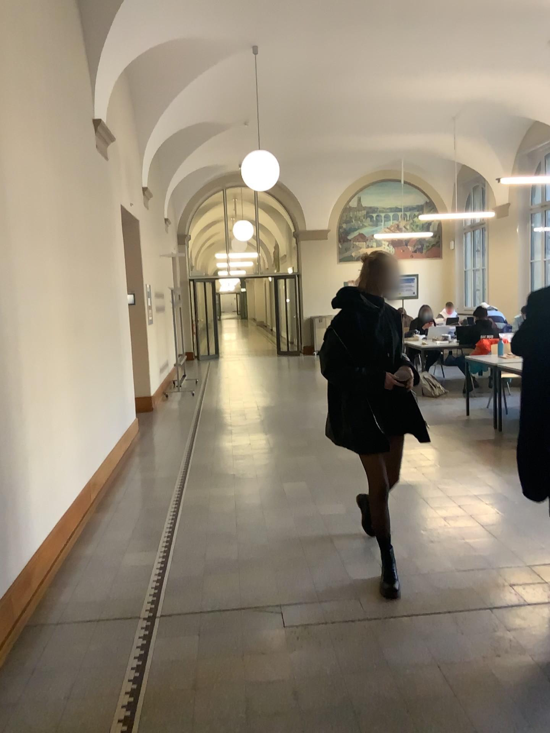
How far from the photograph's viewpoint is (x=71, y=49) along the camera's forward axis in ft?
15.1

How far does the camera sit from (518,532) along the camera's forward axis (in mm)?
3797

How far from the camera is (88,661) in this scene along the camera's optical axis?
8.62ft

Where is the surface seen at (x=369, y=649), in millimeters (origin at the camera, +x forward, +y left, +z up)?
(2637, -414, -1261)

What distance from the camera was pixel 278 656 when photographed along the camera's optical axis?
2.62 meters

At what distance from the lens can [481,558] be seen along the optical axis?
346 centimetres

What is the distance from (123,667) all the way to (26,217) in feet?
7.70

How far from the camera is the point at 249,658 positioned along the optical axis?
2.61 meters

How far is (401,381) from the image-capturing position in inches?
132

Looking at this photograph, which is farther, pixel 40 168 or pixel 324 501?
pixel 324 501

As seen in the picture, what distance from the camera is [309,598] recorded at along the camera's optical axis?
309 cm

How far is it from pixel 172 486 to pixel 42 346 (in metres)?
1.85

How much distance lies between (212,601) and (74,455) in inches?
65.1

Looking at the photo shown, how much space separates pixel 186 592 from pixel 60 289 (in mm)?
2118

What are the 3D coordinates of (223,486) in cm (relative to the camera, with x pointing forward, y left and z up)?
(489, 40, -103)

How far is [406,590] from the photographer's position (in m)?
3.14

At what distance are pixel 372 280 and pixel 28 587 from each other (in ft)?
7.66

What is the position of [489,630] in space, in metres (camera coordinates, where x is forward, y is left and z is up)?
(2.75, -0.97, -1.22)

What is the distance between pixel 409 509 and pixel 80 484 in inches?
92.3
